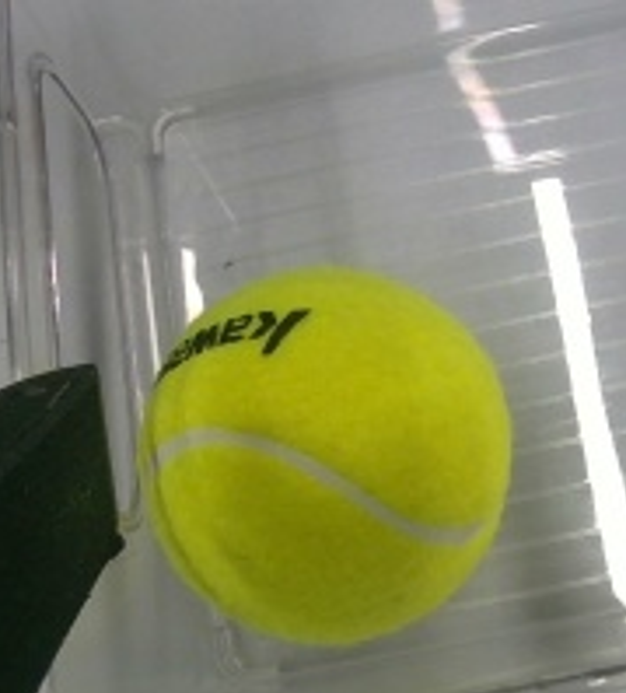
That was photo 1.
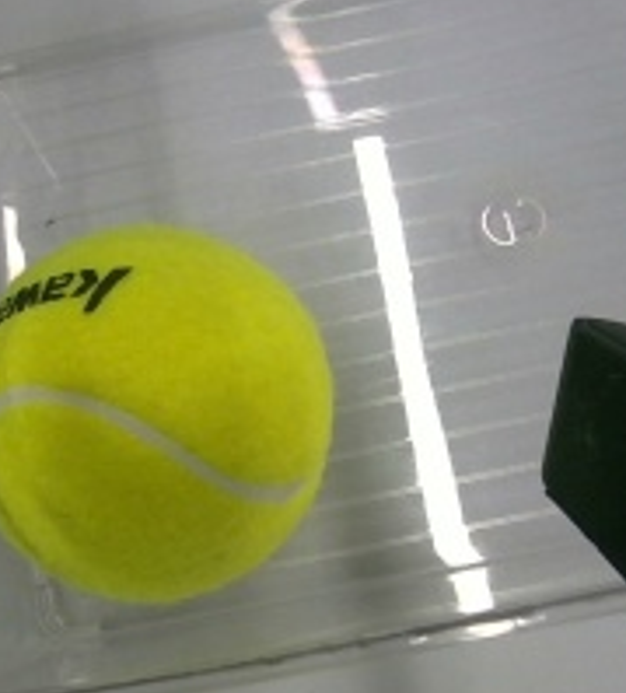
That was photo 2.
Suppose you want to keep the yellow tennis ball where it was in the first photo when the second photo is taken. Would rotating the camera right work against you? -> yes
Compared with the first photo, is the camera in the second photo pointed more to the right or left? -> right
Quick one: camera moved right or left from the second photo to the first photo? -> left
